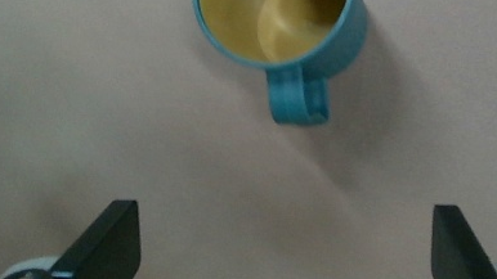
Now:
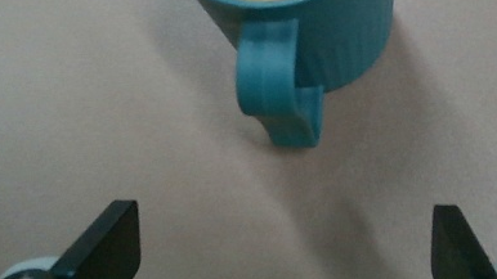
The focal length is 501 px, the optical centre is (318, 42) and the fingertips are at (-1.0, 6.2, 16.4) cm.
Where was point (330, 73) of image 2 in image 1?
[328, 72]
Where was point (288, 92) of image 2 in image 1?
[303, 112]
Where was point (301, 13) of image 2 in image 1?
[302, 63]
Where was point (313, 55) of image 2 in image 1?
[315, 70]
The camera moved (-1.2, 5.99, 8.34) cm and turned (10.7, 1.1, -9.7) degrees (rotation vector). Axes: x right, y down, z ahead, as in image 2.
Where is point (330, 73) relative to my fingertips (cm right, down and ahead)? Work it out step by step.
In image 1: (328, 72)
Lens distortion: small
Without the rotation = (328, 72) rotated by (-10.7, -1.1, 9.7) degrees = (305, 168)
Parallax in y = 168 - 73 = 95 px
Pixels from centre = 168 - 42 = 126 px
Depth = (focal length * move down - pixels from centre * move ahead) / parallax = (501 * 5.99 - 126 * 8.34) / 95 = (3000.99 - 1050.84) / 95 = 1950.15 / 95 = 20.5 cm
Right of the camera = (x - centre x) * depth / focal length = (330 - 318) * 20.5 / 501 = 0.5 cm
Down from the camera = (y - centre y) * depth / focal length = (73 - 42) * 20.5 / 501 = 1.3 cm
From the fingertips = (right, down, depth) - fingertips = (0.5, 1.3, 20.5) - (-1.0, 6.2, 16.4) = (1.5, -4.9, 4.1) cm
Would closing now pinch that exact spot? no
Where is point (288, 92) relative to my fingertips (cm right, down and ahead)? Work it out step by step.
In image 1: (303, 112)
Lens distortion: small
Without the rotation = (303, 112) rotated by (-10.7, -1.1, 9.7) degrees = (272, 206)
Parallax in y = 206 - 92 = 114 px
Pixels from centre = 206 - 42 = 164 px
Depth = (focal length * move down - pixels from centre * move ahead) / parallax = (501 * 5.99 - 164 * 8.34) / 114 = (3000.99 - 1367.76) / 114 = 1633.23 / 114 = 14.3 cm
Right of the camera = (x - centre x) * depth / focal length = (288 - 318) * 14.3 / 501 = -0.9 cm
Down from the camera = (y - centre y) * depth / focal length = (92 - 42) * 14.3 / 501 = 1.4 cm
From the fingertips = (right, down, depth) - fingertips = (-0.9, 1.4, 14.3) - (-1.0, 6.2, 16.4) = (0.1, -4.8, -2.1) cm
Would closing now pinch that exact spot? no
